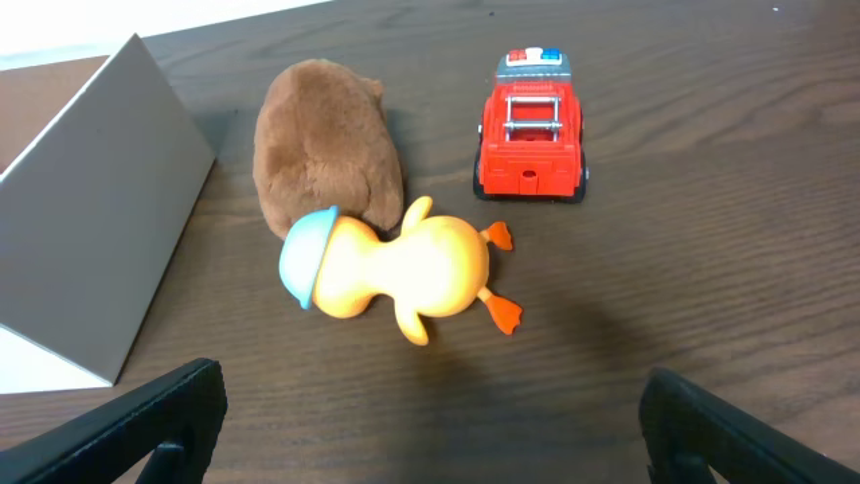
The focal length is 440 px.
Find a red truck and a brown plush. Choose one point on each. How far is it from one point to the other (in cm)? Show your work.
Red truck: at (530, 159), depth ≈ 23.5 cm
Brown plush: at (327, 163), depth ≈ 23.1 cm
Difference in the image plane ≈ 10.9 cm
Depth difference = 23.5 - 23.1 = 0.4 cm
Straight-line distance = sqrt(difference in the image plane^2 + depth difference^2) = sqrt(10.9^2 + 0.4^2) = 10.9 cm
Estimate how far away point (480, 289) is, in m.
0.210
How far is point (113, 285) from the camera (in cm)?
22.6
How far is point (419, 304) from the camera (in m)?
0.202
